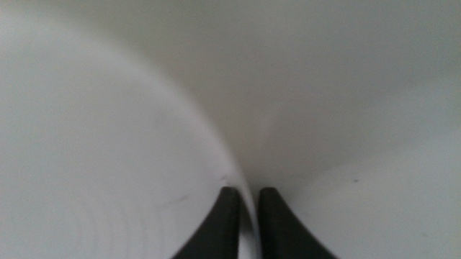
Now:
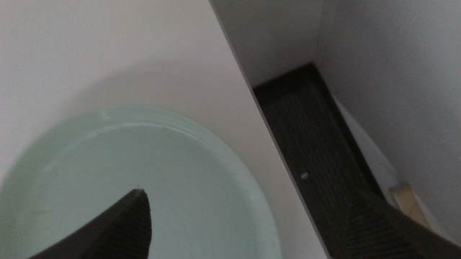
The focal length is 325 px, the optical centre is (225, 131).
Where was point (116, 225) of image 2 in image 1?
on the gripper
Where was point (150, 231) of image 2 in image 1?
on the gripper
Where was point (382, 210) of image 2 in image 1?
on the gripper
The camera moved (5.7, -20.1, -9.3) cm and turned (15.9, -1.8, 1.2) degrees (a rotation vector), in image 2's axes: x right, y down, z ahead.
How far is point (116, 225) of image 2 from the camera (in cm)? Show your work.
Match in image 1: it moves with the camera, so can't triangulate
Estimated depth ~ 9.1 cm
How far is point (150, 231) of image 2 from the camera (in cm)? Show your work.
Match in image 1: it moves with the camera, so can't triangulate
Estimated depth ~ 12.1 cm
